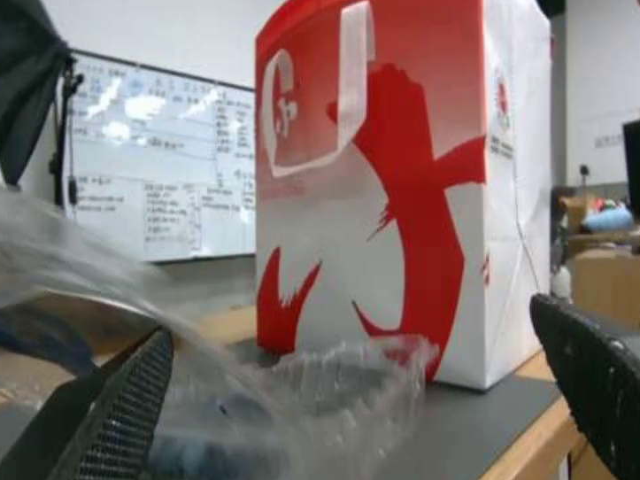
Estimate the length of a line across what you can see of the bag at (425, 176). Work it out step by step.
True span ≈ 32.5 cm
Endpoints: (256, 176), (550, 176)
Span in the image = 550 - 256 = 294 px
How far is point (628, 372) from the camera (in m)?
0.083
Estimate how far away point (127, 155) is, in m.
2.479
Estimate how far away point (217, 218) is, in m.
2.953
